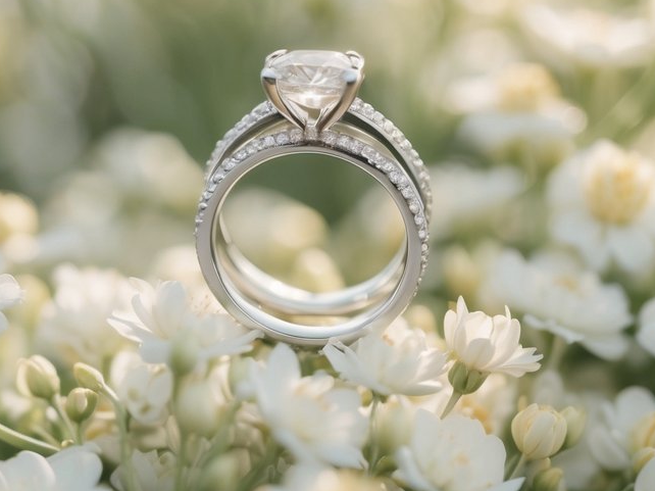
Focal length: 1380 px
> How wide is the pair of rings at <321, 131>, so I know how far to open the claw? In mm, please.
21 millimetres.
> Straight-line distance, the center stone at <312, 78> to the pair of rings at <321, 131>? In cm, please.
0.6 centimetres.
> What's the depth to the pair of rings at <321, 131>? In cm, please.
12.7 centimetres.
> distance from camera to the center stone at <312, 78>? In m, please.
0.124 metres.
